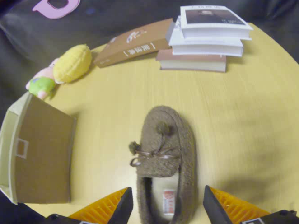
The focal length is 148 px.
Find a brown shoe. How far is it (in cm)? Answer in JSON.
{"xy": [167, 164], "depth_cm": 18.5}
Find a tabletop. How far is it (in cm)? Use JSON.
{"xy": [260, 115], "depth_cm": 24.3}
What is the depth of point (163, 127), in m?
0.21
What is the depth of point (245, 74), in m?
0.28
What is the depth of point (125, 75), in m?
0.38
